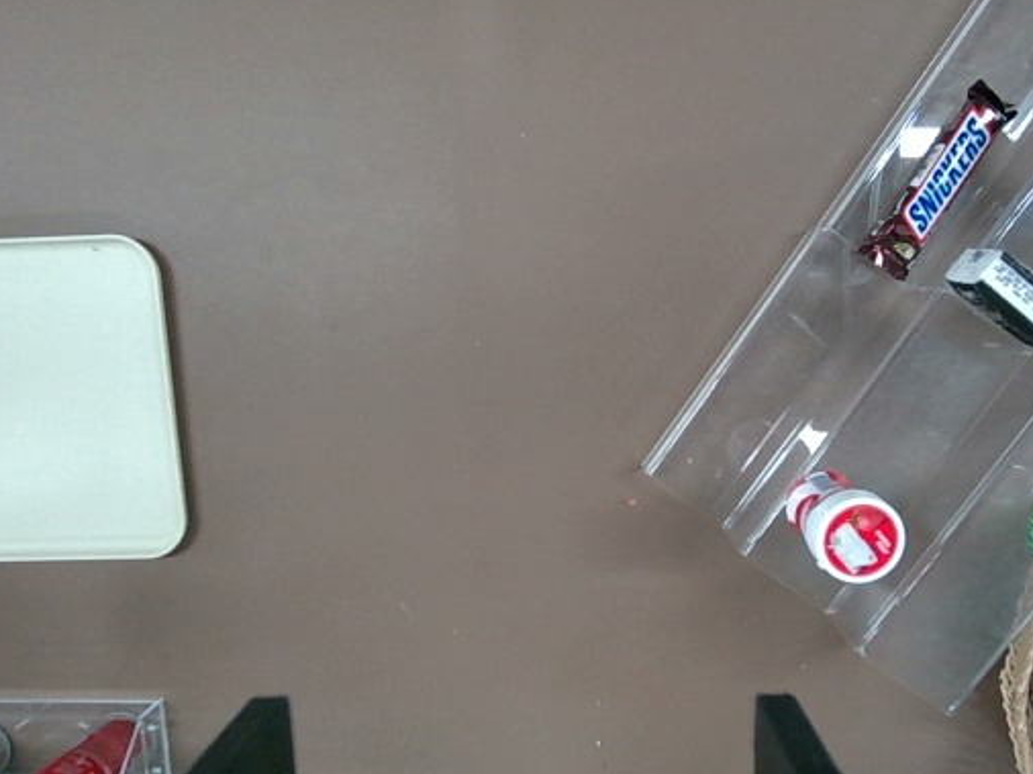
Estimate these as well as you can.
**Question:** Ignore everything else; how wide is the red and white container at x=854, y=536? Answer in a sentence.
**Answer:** To fit around the red and white container at x=854, y=536, the fingers should spread 1.9 in.

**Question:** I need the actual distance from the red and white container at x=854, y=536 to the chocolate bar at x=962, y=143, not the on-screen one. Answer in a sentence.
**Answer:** Between the red and white container at x=854, y=536 and the chocolate bar at x=962, y=143, the distance is 10.3 in.

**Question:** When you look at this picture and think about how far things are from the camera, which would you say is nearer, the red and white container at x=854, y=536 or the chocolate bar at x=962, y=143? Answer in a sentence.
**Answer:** Of the red and white container at x=854, y=536 and the chocolate bar at x=962, y=143, the shallower in depth is the red and white container.

